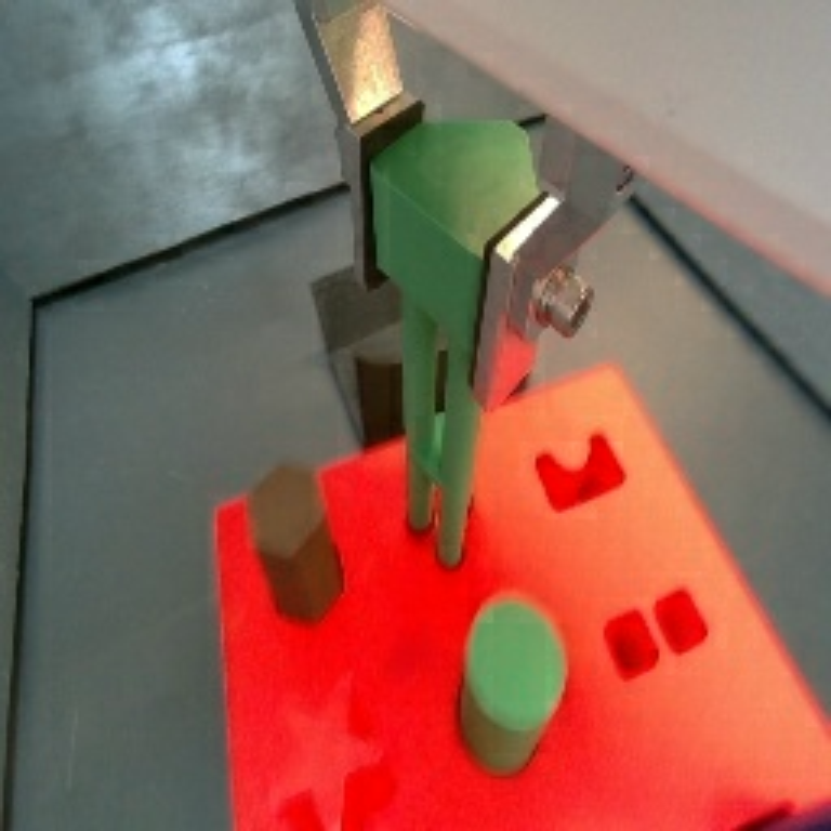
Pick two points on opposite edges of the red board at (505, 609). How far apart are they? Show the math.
Physical span ≈ 23.7 cm
Opposite edges: (222, 627), (750, 595)
Span in pixels = √((750 - 222)² + (627 - 595)²) = 529 px
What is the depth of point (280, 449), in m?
0.336
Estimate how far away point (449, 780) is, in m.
0.195
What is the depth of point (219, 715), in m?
0.257
